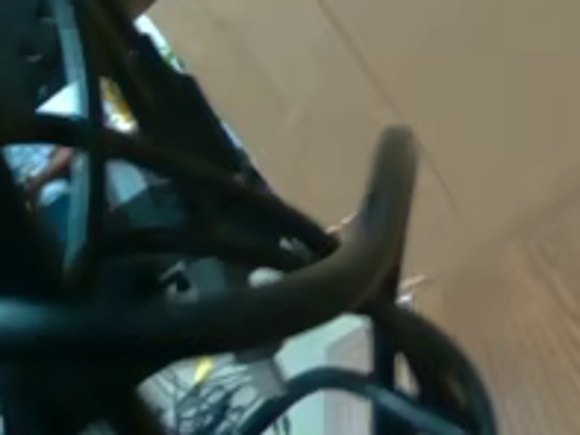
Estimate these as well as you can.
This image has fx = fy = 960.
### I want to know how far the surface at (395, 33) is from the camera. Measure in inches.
35.8 in.

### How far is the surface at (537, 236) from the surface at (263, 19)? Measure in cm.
34.1 cm.

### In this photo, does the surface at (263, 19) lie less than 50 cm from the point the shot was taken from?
No.

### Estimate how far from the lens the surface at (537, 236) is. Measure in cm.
94.0 cm.

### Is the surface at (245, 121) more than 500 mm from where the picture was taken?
Yes.

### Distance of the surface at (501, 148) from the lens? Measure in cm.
94.5 cm.

